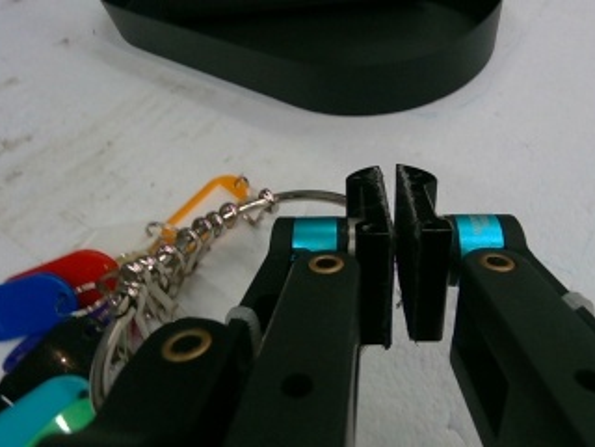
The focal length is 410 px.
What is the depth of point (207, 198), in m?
0.19
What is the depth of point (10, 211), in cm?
19.7
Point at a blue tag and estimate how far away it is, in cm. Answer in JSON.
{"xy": [13, 310], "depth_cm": 14.5}
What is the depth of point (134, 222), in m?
0.18
